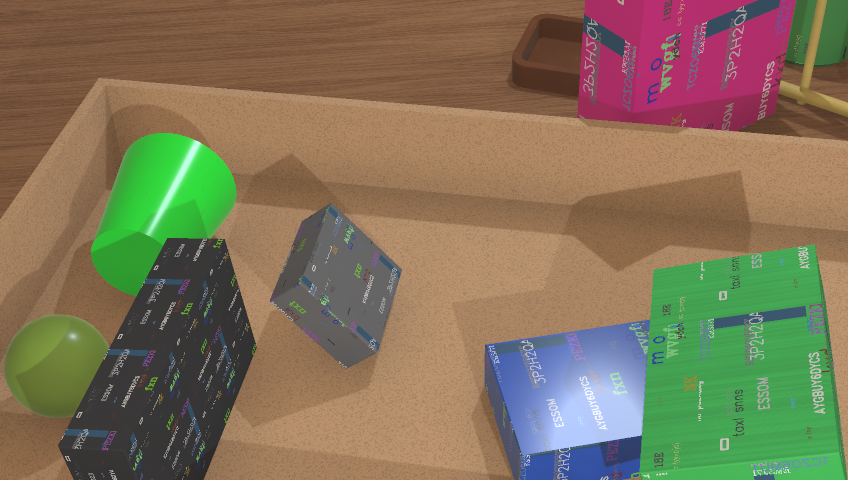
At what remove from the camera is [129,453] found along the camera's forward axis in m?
0.64

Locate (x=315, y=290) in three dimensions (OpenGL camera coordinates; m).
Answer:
(-0.067, -0.031, -0.774)

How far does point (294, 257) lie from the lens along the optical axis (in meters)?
0.80

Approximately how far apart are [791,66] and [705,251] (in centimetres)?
27.1

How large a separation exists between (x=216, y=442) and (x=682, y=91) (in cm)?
43.4

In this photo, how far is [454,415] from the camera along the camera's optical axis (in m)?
0.78

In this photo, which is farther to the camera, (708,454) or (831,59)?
(831,59)

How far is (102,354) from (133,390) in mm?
101

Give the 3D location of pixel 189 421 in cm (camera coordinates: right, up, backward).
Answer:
(-13.4, -10.4, -71.5)

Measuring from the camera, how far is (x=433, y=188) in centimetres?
94.7

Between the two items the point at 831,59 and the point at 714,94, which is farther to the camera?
the point at 831,59

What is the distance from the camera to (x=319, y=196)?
3.111 feet

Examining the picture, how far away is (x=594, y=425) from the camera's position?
0.72m

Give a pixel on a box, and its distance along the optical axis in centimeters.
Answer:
[337,286], 79.2 centimeters

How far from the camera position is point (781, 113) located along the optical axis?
1023 mm

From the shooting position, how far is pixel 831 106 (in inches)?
39.91

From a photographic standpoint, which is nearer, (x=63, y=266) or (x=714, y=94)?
(x=63, y=266)

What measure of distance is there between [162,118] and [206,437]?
306 mm
